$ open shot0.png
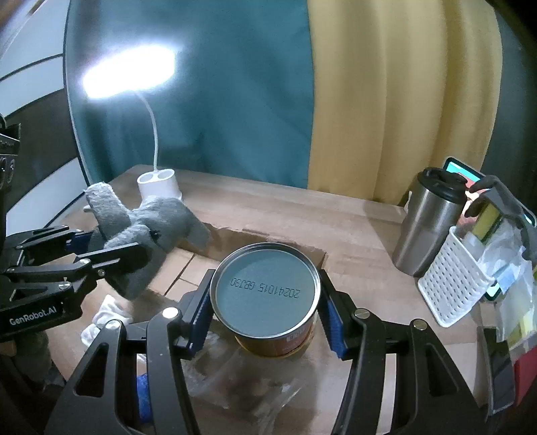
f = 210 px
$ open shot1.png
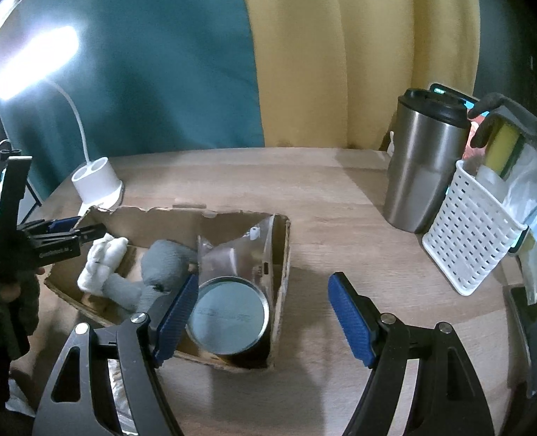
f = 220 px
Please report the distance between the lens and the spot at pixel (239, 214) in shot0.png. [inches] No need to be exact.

about 16 inches

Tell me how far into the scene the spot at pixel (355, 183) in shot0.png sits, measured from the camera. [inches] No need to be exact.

about 17 inches

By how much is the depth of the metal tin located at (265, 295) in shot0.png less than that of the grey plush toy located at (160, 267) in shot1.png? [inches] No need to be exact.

3 inches

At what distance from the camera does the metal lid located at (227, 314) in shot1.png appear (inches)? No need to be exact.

about 5 inches

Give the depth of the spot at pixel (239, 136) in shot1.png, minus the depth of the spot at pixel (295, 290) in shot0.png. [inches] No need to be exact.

12 inches

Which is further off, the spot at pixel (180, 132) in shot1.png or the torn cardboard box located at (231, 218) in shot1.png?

the spot at pixel (180, 132) in shot1.png

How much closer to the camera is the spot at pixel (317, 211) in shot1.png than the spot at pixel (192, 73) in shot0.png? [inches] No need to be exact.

3 inches

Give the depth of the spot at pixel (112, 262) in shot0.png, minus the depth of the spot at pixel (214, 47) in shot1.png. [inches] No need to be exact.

-7 inches

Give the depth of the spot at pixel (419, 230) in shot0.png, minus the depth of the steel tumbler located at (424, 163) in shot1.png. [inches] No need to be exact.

3 inches

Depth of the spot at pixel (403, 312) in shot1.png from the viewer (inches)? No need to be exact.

about 7 inches

